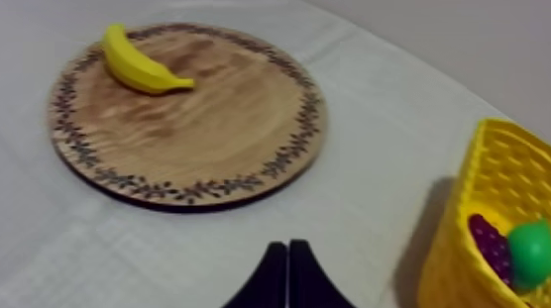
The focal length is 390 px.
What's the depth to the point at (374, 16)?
I'd say 24.0 inches.
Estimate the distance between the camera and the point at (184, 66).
About 17.4 inches.
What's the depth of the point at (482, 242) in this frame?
Maybe 11.5 inches.
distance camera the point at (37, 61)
15.7 inches.
